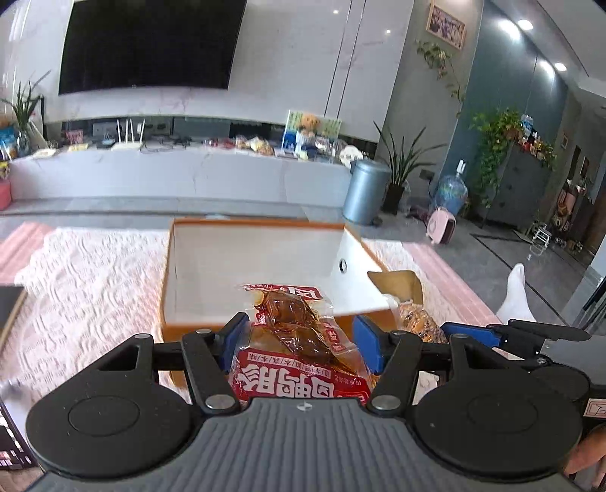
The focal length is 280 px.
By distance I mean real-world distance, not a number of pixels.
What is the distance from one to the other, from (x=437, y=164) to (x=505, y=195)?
2.902 feet

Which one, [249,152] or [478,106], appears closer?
[249,152]

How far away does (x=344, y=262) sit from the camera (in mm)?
497

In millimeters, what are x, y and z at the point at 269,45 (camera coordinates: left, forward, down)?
(220, 1418, -1302)

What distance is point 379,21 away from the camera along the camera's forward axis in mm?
1455

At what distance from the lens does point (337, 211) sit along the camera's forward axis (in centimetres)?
190.6

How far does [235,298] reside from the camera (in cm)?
43.0

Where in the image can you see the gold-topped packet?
(410, 302)

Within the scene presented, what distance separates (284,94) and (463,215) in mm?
2063

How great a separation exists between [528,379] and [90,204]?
1890mm

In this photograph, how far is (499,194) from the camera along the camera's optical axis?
2292 millimetres

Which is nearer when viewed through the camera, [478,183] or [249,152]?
[249,152]

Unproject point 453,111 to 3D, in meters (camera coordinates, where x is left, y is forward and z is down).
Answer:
(-1.298, 1.987, -1.231)

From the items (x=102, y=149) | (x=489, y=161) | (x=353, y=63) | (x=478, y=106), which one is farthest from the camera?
(x=489, y=161)

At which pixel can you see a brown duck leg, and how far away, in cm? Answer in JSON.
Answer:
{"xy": [299, 340], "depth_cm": 14.2}

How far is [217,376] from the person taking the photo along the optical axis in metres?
0.071

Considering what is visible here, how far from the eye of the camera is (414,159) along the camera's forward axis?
6.258ft

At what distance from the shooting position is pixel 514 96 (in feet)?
6.297

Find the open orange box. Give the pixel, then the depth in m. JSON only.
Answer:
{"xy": [211, 265], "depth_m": 0.445}

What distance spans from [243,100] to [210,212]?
76.0 centimetres
